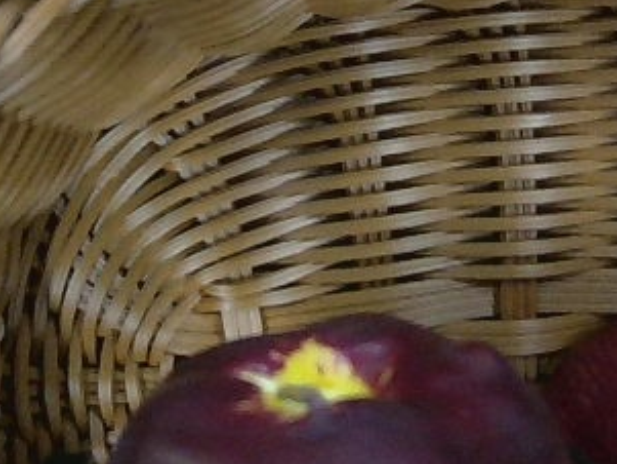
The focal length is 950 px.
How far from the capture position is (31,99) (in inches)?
6.01

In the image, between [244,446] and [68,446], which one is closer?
[244,446]

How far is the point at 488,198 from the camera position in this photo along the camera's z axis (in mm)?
208

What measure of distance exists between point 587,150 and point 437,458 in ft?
0.364

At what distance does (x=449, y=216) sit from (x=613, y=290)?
43mm

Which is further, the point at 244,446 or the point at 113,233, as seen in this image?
the point at 113,233

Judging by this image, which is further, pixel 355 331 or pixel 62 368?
pixel 62 368

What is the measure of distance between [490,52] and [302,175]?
4.7 cm

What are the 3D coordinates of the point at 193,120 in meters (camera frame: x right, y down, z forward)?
(-0.023, -0.023, 0.192)

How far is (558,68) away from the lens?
0.666 ft

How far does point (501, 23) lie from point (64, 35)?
0.323 feet

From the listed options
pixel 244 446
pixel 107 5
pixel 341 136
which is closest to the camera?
pixel 244 446

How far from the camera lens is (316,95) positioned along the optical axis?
0.199 m

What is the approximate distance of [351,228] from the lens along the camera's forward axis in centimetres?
20.5

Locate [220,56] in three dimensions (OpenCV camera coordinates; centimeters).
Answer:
(-1.8, -3.5, 18.9)

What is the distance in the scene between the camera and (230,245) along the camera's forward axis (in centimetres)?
20.1

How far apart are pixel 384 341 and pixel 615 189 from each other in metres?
0.099

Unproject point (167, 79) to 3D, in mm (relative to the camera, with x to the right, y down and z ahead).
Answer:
(-28, -30, 185)

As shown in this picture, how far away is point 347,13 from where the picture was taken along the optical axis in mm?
189

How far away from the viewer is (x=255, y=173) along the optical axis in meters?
0.200

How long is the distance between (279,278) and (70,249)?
45 millimetres

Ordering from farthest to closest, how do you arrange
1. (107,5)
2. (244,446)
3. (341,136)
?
(341,136)
(107,5)
(244,446)

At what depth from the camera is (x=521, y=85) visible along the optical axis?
0.669ft
